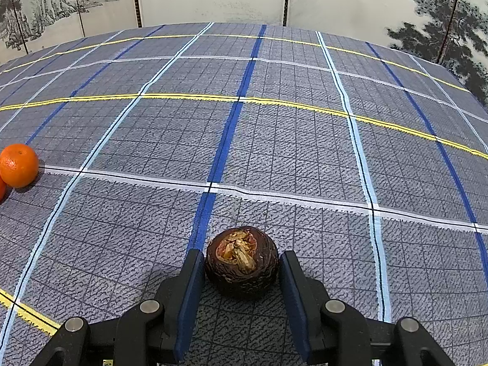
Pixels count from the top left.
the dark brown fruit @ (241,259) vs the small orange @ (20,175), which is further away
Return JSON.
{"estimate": "small orange"}
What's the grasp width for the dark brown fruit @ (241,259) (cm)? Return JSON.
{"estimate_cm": 3}
